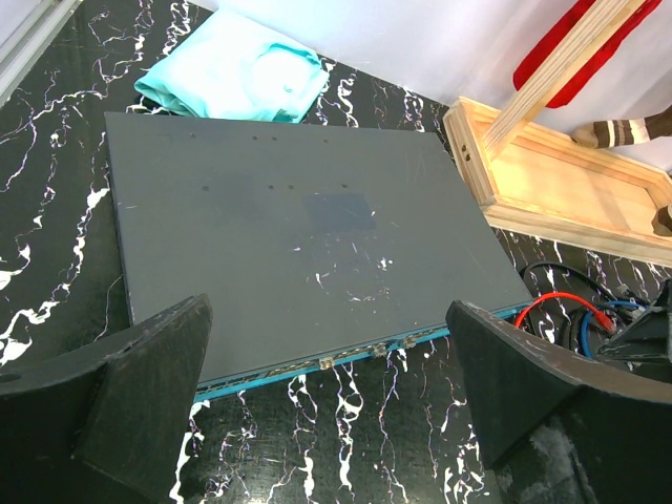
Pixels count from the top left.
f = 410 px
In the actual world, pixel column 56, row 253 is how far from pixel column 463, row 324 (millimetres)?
359 mm
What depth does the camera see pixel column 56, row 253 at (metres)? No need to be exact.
0.35 m
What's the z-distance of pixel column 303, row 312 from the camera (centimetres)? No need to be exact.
37 cm
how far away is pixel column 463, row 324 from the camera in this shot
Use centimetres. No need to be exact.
14 cm
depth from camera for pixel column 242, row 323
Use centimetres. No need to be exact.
34 cm
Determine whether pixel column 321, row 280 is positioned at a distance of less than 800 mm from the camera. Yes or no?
yes
